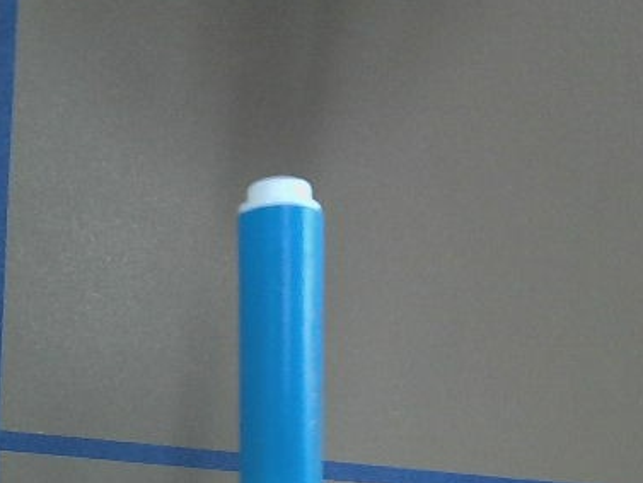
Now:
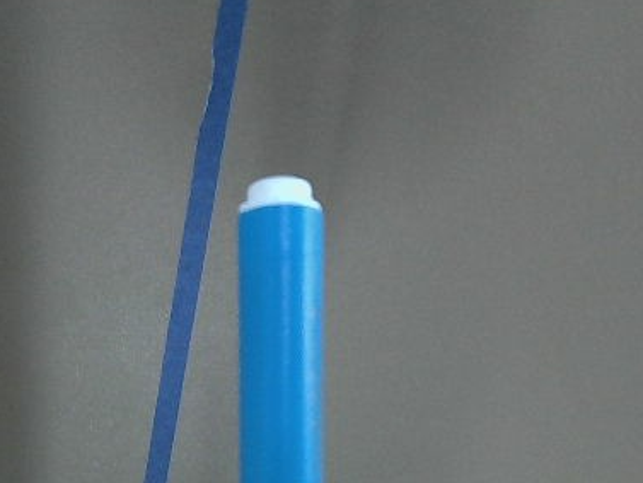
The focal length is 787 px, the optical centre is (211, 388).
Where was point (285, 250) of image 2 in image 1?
moved
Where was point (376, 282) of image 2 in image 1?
[224, 110]
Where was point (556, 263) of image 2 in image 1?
[437, 82]
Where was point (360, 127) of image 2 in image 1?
out of view
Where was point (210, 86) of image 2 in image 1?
out of view
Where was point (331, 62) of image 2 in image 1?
out of view
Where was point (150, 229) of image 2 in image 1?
out of view
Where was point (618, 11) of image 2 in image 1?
out of view
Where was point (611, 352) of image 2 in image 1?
[501, 190]
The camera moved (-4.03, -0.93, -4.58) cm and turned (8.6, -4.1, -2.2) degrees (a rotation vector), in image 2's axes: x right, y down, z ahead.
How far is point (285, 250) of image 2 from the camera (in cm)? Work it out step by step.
Same point in image 1: it moved, so can't triangulate
Depth by eye ≈ 12.1 cm
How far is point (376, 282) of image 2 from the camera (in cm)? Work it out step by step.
Same point in image 1: (224, 110)
Lens distortion: small
Without the rotation = (224, 110) rotated by (-8.6, 4.1, 2.2) degrees = (287, 238)
Disparity in x = 287 - 376 = -89 px
Pixels from centre = 287 - 211 = 76 px
Depth = (focal length * move right - pixels from centre * move ahead) / disparity = (787 * (-4.03) - 76 * (-4.58)) / (-89) = (-3171.61 - (-348.08)) / (-89) = -2823.53 / (-89) = 31.7 cm
